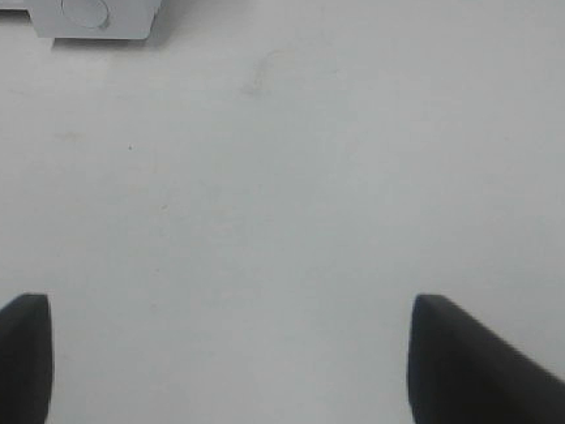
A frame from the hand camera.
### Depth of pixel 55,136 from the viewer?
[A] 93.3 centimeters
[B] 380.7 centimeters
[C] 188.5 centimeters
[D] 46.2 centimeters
D

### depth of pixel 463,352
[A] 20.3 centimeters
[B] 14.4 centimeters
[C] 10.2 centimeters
C

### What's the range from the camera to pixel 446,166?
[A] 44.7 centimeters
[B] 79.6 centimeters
A

